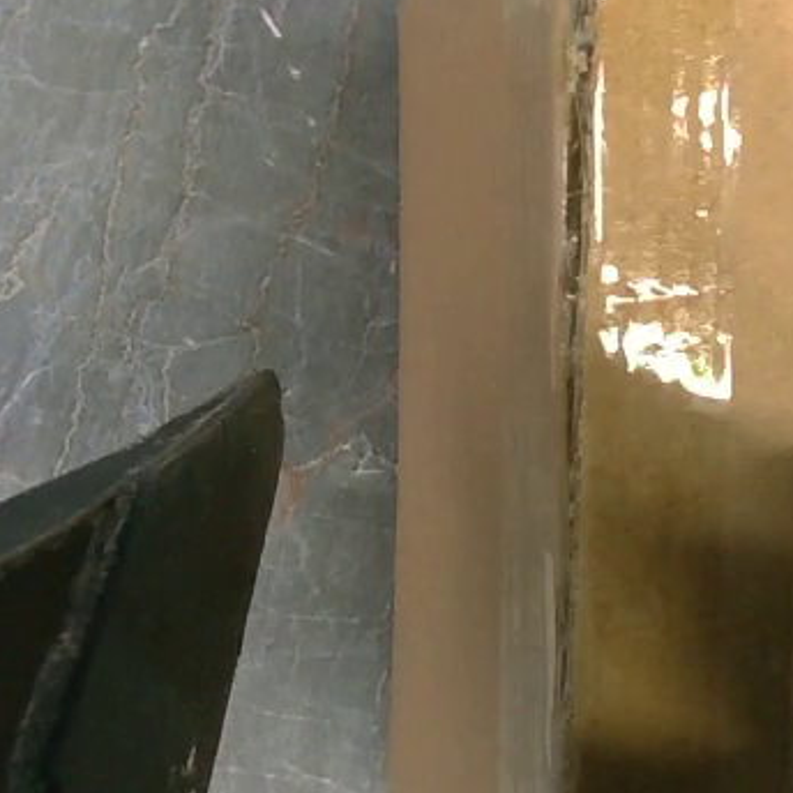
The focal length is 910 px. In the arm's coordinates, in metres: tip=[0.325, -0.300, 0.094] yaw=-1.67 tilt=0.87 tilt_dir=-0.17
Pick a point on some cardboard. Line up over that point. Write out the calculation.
Cardboard: pixel (602, 508)
Spot straight below the gripper: (514, 396)
Gap right in the image ≈ 0.007 m
Gap up in the image ≈ -0.005 m
Image right, in the arm's axes = (cos(yaw), sin(yaw)) = (cos(-1.67), sin(-1.67)) = (-0.099, -0.995)
Image up, in the arm's axes = (-sin(yaw), cos(yaw)) = (0.995, -0.099)
Move = gap right · image right + gap up · image up = 0.007 · (-0.099, -0.995) + (-0.005) · (0.995, -0.099) = (-0.006, -0.006) m
New position = tip + move = (0.325, -0.300) + (-0.006, -0.006) = (0.319, -0.306) m
Distance to move = √((-0.006)² + (-0.006)²) = 0.008 m
Already lined up (within 0.02 m)? 0.008 < 0.02, so yes
